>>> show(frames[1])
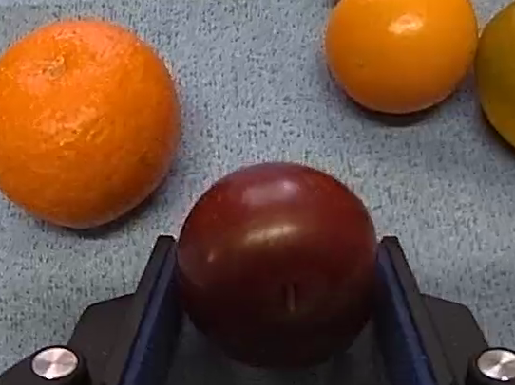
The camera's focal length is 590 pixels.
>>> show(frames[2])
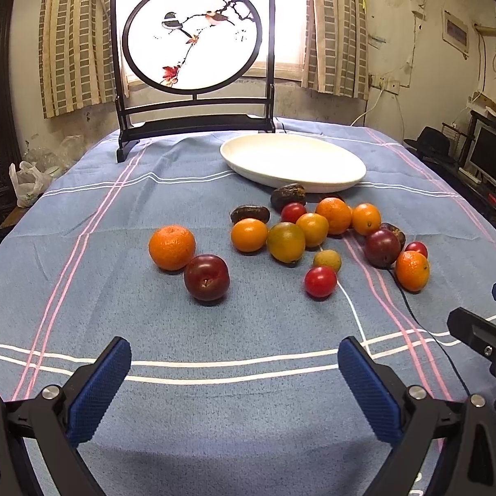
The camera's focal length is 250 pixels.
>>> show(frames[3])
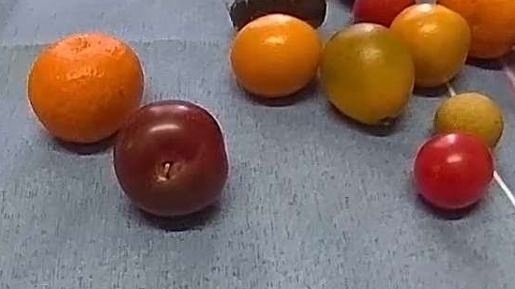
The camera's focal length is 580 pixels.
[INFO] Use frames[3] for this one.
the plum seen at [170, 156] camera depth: 18 cm
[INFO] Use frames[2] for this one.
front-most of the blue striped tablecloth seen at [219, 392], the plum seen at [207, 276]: The blue striped tablecloth
